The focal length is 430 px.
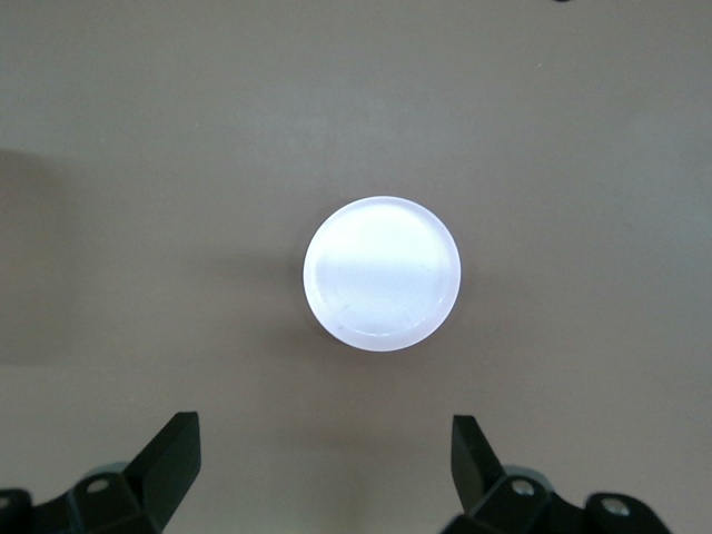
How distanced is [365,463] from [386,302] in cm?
21.8

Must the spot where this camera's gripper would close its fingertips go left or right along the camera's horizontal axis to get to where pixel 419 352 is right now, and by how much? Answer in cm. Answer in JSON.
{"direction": "right", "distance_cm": 8.8}

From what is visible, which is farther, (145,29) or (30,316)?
(30,316)

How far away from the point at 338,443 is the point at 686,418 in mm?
463

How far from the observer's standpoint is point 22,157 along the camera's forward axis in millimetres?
489

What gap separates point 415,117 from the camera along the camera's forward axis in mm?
495

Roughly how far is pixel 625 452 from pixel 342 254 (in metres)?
0.463

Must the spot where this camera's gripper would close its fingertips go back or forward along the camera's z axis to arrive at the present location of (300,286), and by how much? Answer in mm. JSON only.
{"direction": "forward", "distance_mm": 359}

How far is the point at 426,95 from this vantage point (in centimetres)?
49.1

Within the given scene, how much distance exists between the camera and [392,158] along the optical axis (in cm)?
50.2

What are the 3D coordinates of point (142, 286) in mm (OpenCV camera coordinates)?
(-260, 21, 516)

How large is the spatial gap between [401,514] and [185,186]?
0.505 metres

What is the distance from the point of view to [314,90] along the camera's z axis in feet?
1.597

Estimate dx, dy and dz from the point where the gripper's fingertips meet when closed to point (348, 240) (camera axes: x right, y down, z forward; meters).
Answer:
(-0.001, -0.093, 0.348)

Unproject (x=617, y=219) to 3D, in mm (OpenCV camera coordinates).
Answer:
(316, -60, 521)

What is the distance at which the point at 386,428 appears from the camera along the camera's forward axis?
555 mm

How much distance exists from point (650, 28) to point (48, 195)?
71.9cm

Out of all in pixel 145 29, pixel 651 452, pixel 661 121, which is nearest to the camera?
pixel 145 29

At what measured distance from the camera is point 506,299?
53.3 cm

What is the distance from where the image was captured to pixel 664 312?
542mm

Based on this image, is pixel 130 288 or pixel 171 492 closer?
pixel 171 492

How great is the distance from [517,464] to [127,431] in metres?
0.510

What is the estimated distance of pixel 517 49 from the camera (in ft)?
1.593

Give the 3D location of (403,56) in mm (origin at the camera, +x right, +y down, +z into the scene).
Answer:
(50, -240, 483)

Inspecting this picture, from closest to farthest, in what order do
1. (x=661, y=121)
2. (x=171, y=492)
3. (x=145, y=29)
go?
(x=171, y=492), (x=145, y=29), (x=661, y=121)

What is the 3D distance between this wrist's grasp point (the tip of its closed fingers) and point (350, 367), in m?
0.383

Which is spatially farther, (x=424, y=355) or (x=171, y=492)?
(x=424, y=355)
